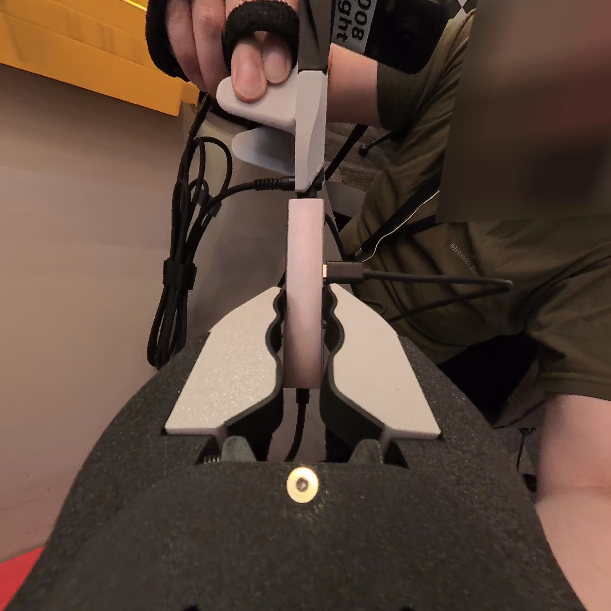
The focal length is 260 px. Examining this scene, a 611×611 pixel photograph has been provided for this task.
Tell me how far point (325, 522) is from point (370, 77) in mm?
495

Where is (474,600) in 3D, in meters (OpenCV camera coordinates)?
(0.025, 0.043, 0.037)

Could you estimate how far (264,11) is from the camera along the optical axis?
123mm

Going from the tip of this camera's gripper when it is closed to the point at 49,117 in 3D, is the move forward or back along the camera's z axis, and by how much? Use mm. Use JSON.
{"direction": "forward", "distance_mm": 108}

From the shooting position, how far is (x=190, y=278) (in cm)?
17.9

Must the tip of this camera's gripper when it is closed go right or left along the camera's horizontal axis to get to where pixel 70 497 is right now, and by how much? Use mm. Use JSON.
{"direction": "left", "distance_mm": 45}

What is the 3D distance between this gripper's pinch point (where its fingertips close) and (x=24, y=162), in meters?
0.294

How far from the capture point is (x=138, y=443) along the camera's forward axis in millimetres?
59

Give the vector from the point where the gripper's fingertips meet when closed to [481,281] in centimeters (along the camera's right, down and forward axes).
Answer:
(12.3, -0.8, 3.3)

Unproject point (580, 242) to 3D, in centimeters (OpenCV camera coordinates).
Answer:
(31.4, -7.2, 29.2)

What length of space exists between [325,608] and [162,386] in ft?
0.199

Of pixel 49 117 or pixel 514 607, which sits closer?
pixel 514 607

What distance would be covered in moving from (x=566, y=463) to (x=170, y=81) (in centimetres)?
56.7

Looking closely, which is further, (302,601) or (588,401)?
(588,401)

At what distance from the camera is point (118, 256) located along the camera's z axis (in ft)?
0.807

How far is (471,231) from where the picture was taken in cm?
36.3

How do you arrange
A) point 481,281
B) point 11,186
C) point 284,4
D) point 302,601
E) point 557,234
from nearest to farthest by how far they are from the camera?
point 302,601, point 284,4, point 481,281, point 11,186, point 557,234

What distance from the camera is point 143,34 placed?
0.774ft

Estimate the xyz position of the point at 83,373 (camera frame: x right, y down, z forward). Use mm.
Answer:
(-181, 56, 208)

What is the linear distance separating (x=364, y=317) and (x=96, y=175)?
1.023 ft

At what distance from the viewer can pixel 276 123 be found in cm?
13.5

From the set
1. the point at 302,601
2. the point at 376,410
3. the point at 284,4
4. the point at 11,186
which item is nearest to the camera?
the point at 302,601

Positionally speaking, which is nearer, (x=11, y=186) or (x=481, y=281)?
(x=481, y=281)

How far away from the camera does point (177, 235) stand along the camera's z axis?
0.547ft

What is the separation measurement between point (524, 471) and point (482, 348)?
115.3cm

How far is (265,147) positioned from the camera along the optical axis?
6.90 inches

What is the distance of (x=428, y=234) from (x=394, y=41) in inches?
10.48
